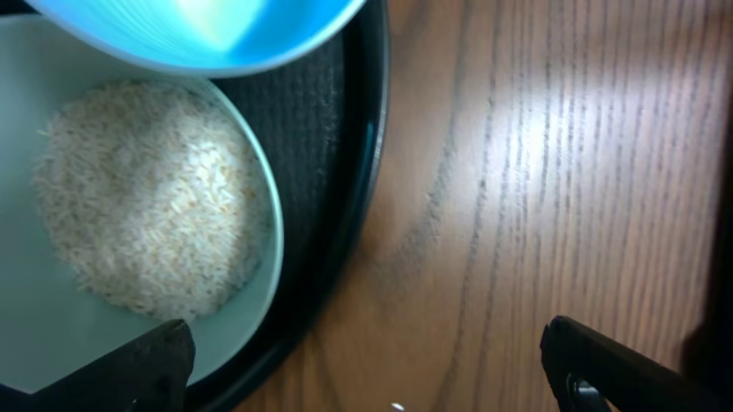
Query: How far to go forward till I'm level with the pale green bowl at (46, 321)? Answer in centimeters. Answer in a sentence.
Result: Counting only the direction the gripper points, the pale green bowl at (46, 321) is ahead of the jaw tips by 3.0 cm.
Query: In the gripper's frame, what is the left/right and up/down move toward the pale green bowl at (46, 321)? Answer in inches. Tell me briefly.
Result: Move the gripper 4.5 in left and 0.9 in down.
